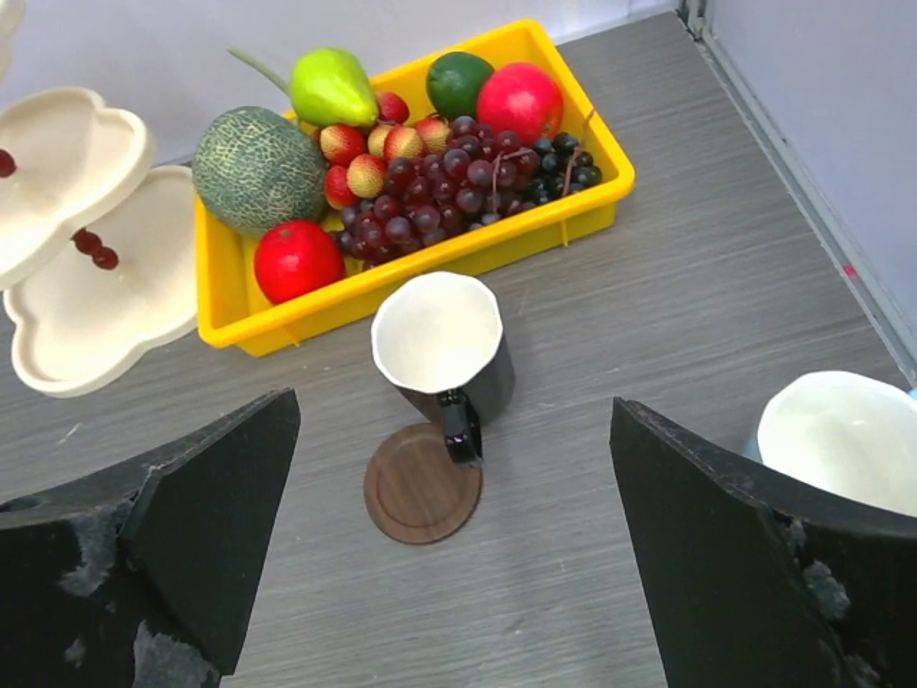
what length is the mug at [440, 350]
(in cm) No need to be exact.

11 centimeters.

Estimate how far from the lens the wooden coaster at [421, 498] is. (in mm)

405 millimeters.

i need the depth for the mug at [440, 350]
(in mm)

356 millimeters.

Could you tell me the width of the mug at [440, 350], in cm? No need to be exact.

7 centimeters.

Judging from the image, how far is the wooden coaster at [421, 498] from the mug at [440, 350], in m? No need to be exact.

0.12 meters.

